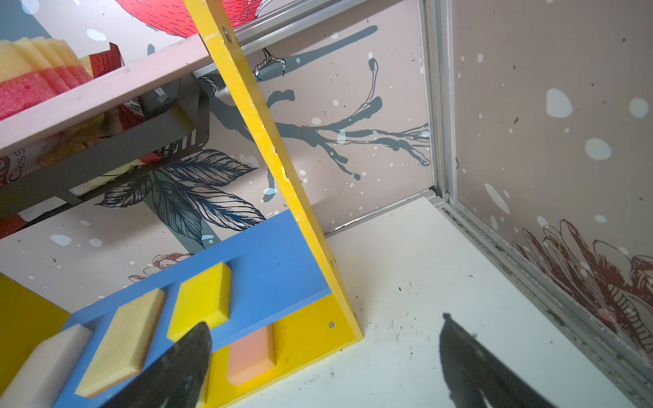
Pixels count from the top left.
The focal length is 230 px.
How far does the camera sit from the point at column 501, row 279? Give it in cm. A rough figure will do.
about 37 cm
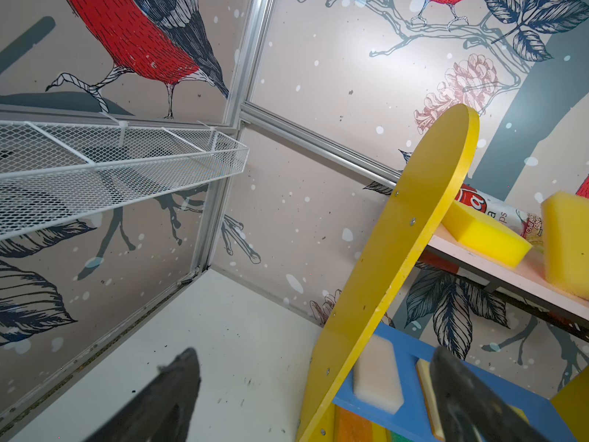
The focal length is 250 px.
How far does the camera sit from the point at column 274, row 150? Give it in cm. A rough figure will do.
about 62 cm
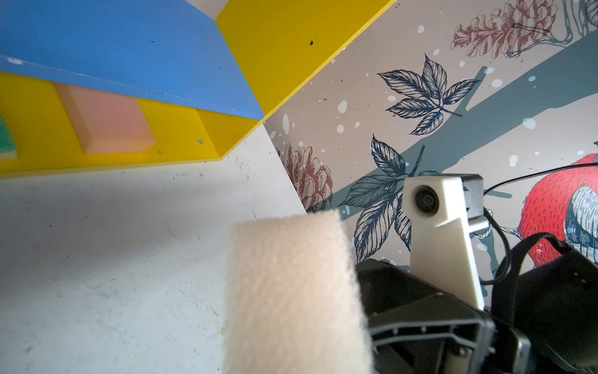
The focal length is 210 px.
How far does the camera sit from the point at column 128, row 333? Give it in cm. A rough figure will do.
about 22 cm
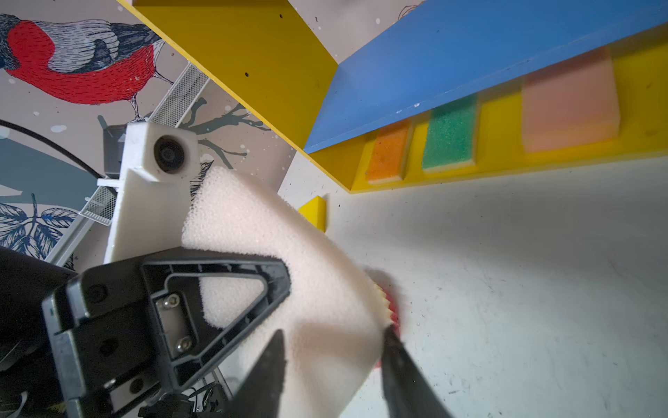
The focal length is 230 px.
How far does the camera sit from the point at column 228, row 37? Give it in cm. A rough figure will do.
about 33 cm
